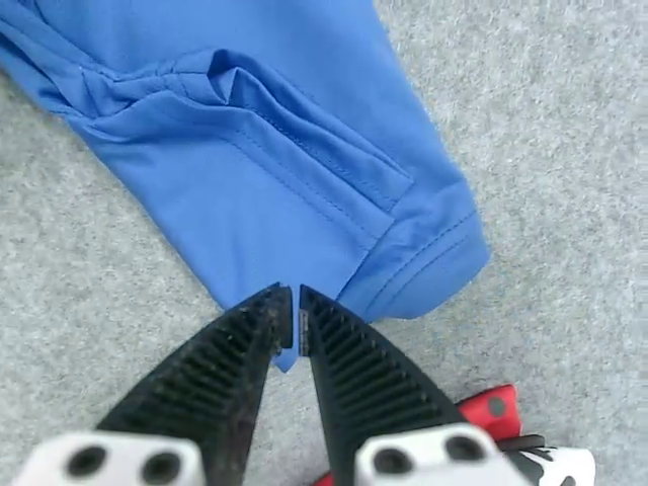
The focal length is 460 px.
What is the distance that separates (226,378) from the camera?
9.6 cm

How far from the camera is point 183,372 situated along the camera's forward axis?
0.095 m

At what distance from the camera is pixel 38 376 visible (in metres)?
0.207

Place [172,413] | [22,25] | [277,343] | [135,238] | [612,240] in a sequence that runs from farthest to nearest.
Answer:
1. [612,240]
2. [135,238]
3. [22,25]
4. [277,343]
5. [172,413]

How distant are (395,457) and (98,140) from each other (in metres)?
0.159

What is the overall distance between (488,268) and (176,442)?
0.629ft

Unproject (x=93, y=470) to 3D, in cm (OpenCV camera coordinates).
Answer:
(-3.5, 3.6, 7.1)

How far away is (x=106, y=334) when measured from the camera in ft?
0.679

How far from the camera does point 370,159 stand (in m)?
0.192

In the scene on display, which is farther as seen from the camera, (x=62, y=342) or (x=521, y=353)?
(x=521, y=353)

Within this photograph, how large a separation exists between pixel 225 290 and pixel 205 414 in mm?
112

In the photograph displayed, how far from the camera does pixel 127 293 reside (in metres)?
0.203

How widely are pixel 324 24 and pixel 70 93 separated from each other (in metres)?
0.100

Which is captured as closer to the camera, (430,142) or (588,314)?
(430,142)

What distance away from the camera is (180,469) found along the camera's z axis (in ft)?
0.239

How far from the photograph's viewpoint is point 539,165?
22.3 centimetres

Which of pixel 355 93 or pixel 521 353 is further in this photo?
pixel 521 353

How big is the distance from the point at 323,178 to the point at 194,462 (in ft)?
0.446

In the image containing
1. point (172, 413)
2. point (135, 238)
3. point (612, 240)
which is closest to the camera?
point (172, 413)

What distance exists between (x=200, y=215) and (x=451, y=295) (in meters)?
0.124

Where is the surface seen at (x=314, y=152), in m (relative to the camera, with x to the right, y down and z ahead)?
(-0.002, -0.035, 0.192)

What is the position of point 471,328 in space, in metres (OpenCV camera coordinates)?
(0.080, 0.048, 0.241)

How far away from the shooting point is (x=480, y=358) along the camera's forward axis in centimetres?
24.7
